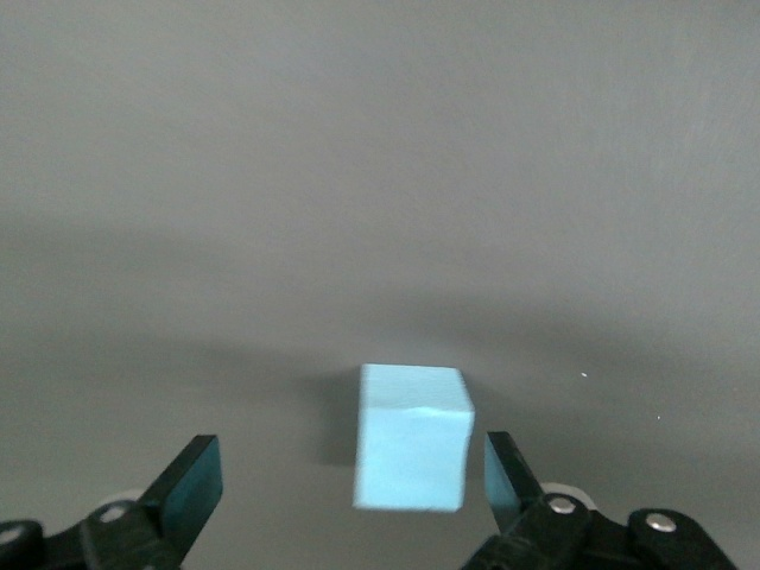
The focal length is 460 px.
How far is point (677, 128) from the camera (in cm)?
25.9
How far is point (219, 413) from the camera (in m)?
0.30
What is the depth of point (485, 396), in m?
0.30
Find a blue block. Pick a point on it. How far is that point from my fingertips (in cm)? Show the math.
Where the fingertips would meet: pixel (354, 464), depth ≈ 16.4 cm
Blue block: pixel (410, 434), depth ≈ 23.0 cm
Forward = object depth − fingertip depth = 23.0 − 16.4 = 6.6 cm
Right of the fingertips ≈ 2.4 cm
Down from the fingertips ≈ 1.0 cm
Distance = √(forward² + right² + down²) = √(6.6² + 2.4² + 1.0²) = 7.1 cm
